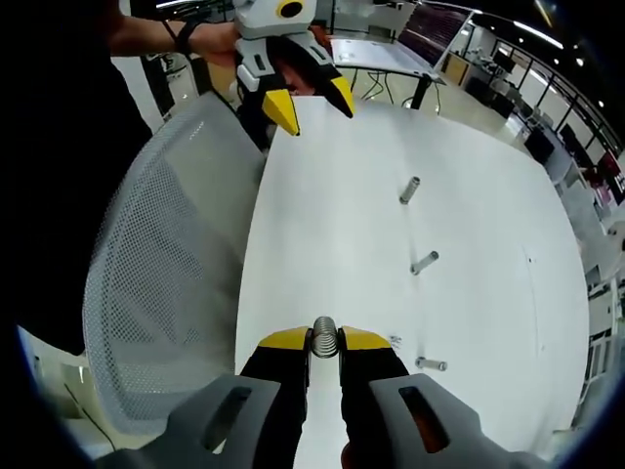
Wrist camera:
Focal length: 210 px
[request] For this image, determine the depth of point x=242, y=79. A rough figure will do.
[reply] That's 15cm.
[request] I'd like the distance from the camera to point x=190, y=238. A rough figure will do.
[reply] 25cm, roughly.
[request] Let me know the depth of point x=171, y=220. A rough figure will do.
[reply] Roughly 22cm from the viewpoint.
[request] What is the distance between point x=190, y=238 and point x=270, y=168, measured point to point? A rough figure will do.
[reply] Approximately 18cm.
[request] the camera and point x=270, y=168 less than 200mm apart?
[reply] No
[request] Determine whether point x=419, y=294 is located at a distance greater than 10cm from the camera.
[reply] Yes
